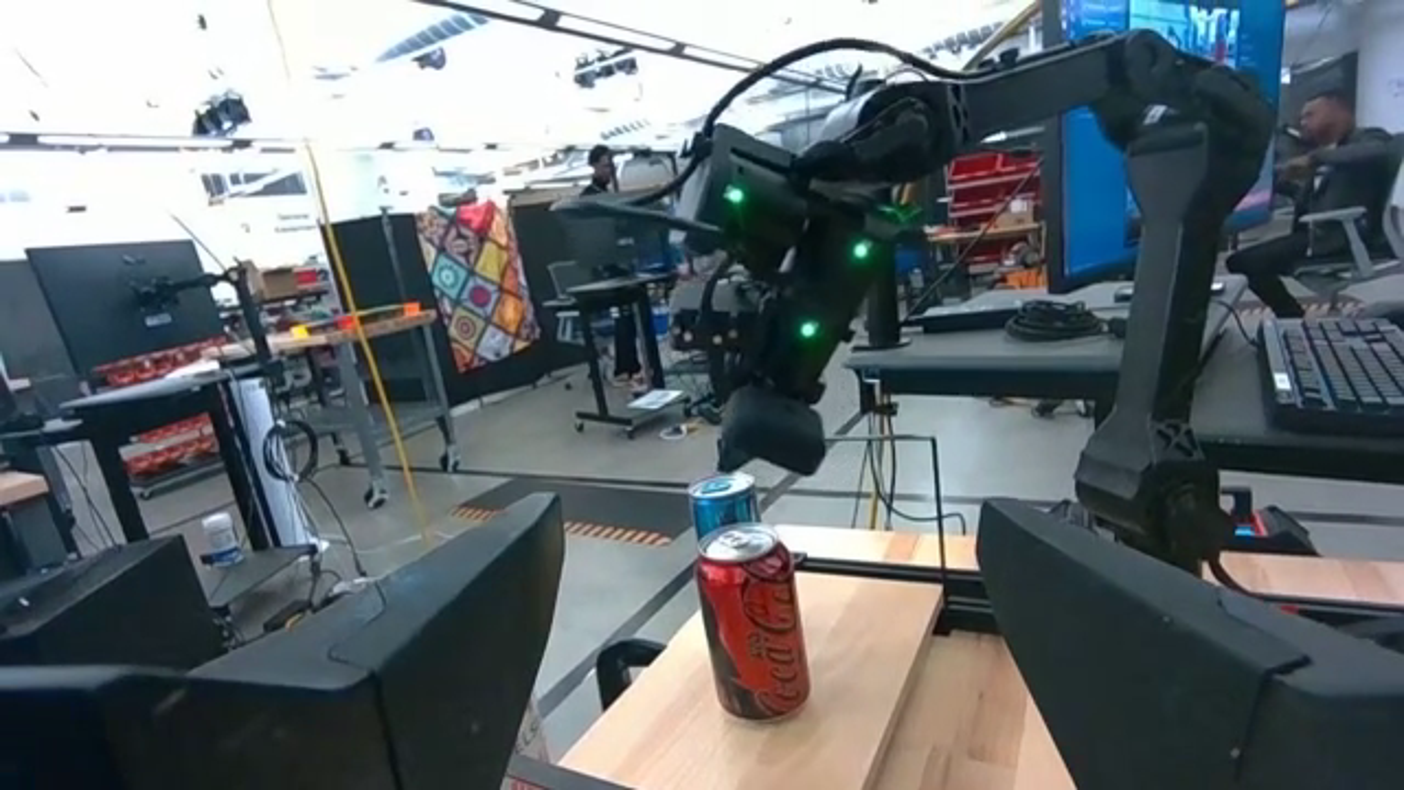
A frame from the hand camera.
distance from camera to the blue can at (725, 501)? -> Around 53.7 cm
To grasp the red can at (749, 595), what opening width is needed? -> Around 6.2 cm
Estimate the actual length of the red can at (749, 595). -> Around 13.1 cm
